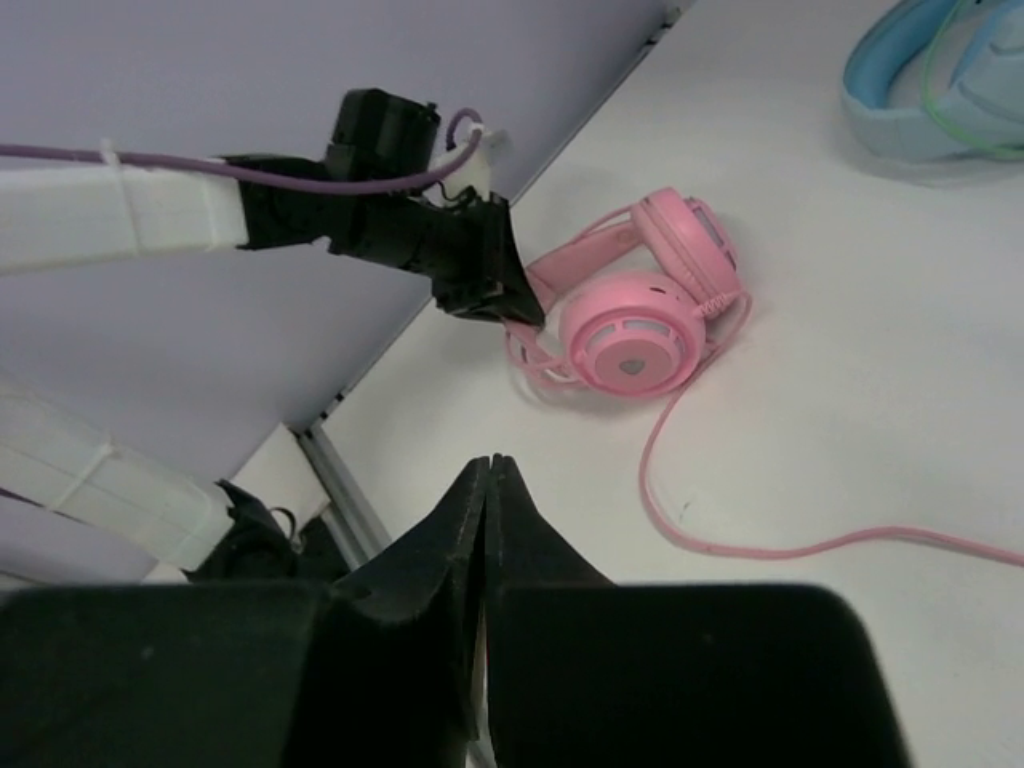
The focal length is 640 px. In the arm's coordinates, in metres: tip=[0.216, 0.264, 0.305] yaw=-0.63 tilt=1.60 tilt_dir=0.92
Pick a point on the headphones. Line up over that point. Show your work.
Headphones: at (634, 340)
Going straight down, the gripper lands at: (802, 728)
Gap right in the picture ≈ -0.024 m
Gap up in the picture ≈ 0.231 m
Picture right, in the arm's axes = (cos(yaw), sin(yaw)) = (cos(-0.63), sin(-0.63)) = (0.808, -0.589)
Picture up, in the arm's axes = (-sin(yaw), cos(yaw)) = (0.589, 0.808)
Move = gap right × picture right + gap up × picture up = -0.024 × (0.808, -0.589) + 0.231 × (0.589, 0.808) = (0.117, 0.201) m
Goal = tip + move = (0.216, 0.264) + (0.117, 0.201) = (0.333, 0.465) m
Distance to move = √(0.117² + 0.201²) = 0.233 m
Already lined up (within 0.02 m)? 0.233 ≥ 0.02, so no
